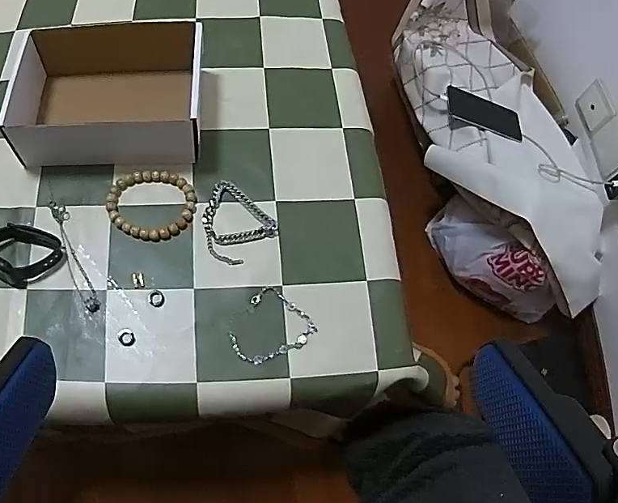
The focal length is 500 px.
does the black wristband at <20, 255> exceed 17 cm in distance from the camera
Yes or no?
yes
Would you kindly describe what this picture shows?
Several pieces of jewellery and an open box lie on a table with a green and white checkered cover, with a phone and a plastic bag off to the right.
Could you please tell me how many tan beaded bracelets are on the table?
There is one tan beaded bracelet on the table.
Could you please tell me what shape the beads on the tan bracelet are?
The beads on the tan bracelet are round.
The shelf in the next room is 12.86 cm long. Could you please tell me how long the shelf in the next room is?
12.86 cm
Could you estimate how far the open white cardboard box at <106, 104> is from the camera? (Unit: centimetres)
approximately 46.9 cm
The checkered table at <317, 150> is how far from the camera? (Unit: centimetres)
approximately 49.0 cm
